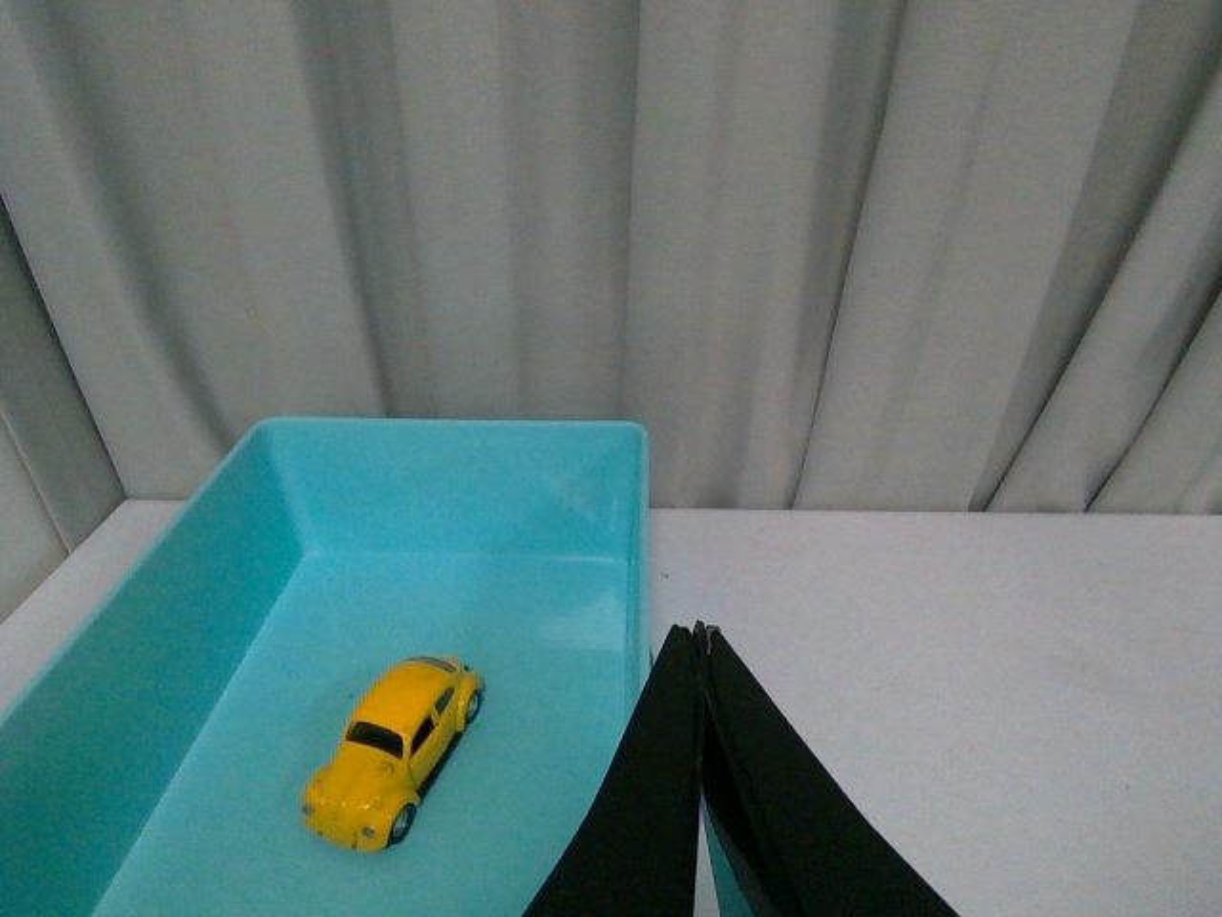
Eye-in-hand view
Is the width of the glossy yellow beetle toy car above 0.099 metres? (Y/N) -> N.
From the camera, how far is the glossy yellow beetle toy car? Roughly is fine. -> 0.36 metres.
How long does the glossy yellow beetle toy car measure from end to end? Roughly is fine. -> 0.10 metres.
Estimate the distance that separates the glossy yellow beetle toy car at <417, 707> and the turquoise plastic box at <346, 549>. Roughly is fine. -> 0.19 metres.
